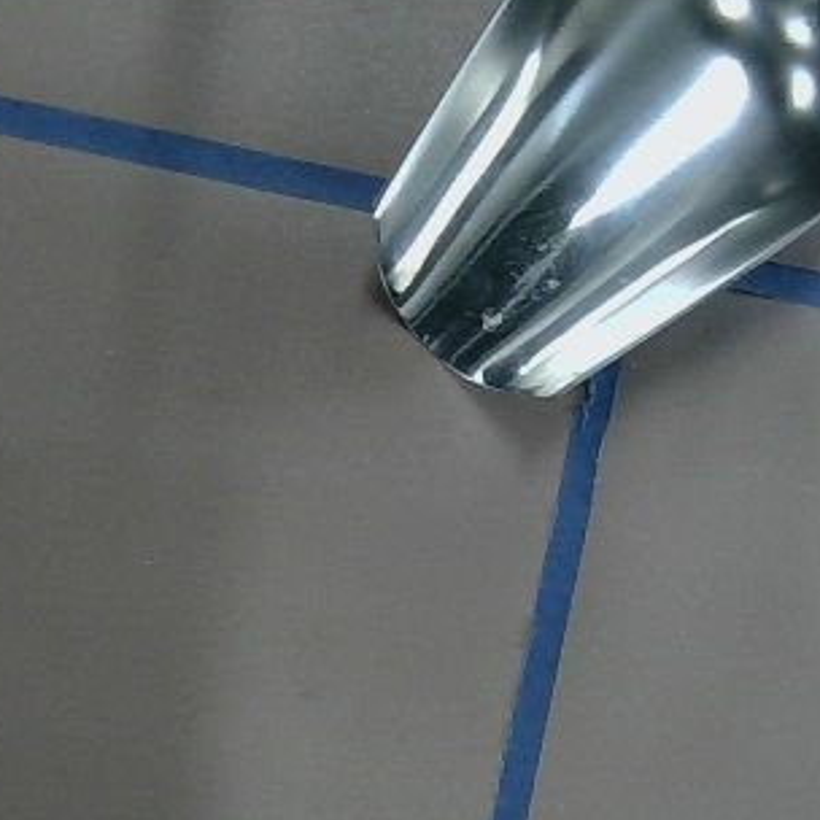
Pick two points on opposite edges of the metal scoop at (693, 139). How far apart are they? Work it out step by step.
Actual size ~ 9.5 cm
Endpoints: (503, 8), (814, 223)
Apparent size = sqrt((814 - 503)**2 + (223 - 8)**2) = 378 px
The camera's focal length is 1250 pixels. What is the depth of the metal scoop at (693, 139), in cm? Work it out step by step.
Depth = focal length * actual size / apparent size = 1250 * 9.5 / 378 = 31.4 cm
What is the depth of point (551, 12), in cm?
31.5
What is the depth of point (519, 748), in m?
0.350
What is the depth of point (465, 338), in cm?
33.5
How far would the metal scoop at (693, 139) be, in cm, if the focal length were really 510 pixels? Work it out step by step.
Depth = focal length * actual size / apparent size = 510 * 9.5 / 378 = 12.8 cm
